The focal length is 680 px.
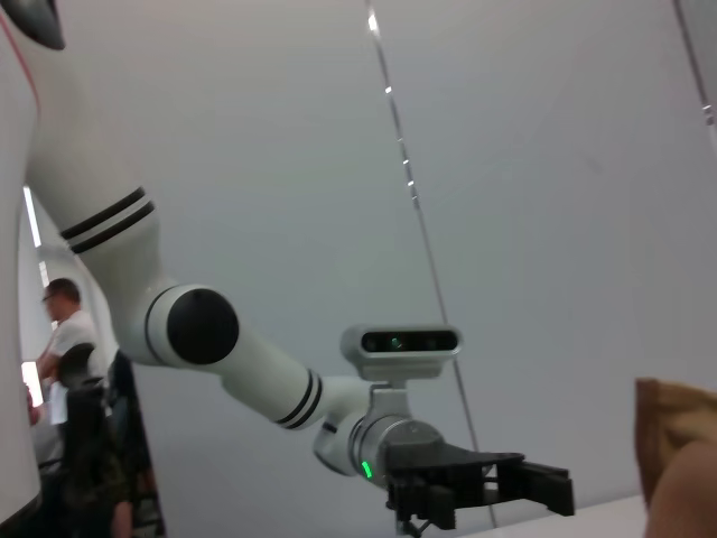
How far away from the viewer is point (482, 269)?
0.88 m

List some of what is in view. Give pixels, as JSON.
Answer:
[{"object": "person", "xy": [74, 328]}]

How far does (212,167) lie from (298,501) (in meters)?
0.43

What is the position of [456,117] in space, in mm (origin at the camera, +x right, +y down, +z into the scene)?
(119, -202, 894)

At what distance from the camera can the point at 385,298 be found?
869 mm

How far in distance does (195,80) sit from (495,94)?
0.39m

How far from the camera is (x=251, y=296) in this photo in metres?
0.86

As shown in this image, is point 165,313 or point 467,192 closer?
point 165,313

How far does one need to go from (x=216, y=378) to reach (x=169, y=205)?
0.23m

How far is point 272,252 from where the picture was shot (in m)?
0.86

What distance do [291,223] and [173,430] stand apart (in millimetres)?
299

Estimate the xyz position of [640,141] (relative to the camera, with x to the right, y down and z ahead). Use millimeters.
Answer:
(362, -170, 902)

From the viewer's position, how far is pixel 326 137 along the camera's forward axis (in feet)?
2.87

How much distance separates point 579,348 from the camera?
0.88m

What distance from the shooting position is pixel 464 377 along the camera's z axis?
0.88 metres

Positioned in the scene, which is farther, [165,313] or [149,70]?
[149,70]

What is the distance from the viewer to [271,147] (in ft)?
2.86
